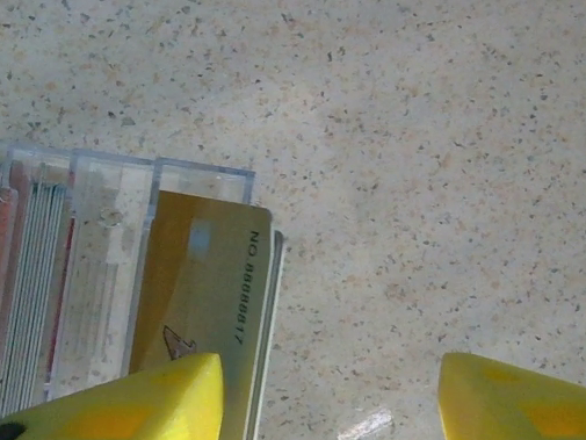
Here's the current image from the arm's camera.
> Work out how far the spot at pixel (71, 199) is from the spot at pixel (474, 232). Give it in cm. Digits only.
18.8
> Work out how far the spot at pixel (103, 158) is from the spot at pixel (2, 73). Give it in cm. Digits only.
5.1
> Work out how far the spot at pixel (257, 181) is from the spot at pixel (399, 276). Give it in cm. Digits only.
8.3
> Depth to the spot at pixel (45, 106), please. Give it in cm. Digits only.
19.3
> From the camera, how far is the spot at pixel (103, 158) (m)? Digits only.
0.197
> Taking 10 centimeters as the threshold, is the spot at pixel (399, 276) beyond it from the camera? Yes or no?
Yes.
